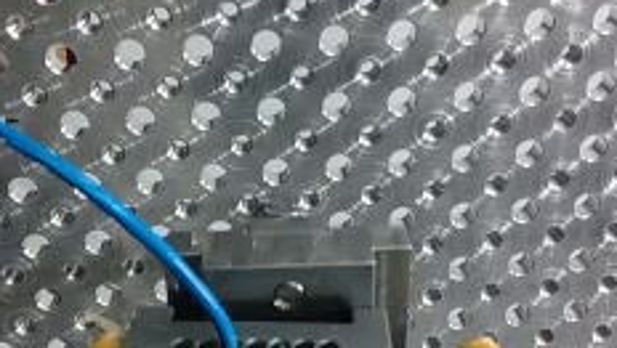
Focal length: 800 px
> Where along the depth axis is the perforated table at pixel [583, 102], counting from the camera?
Approx. 0.251 m.
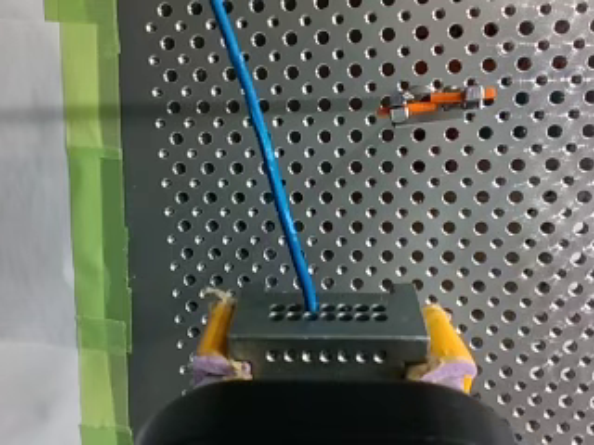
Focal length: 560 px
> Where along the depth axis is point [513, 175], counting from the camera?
Approx. 0.345 m.
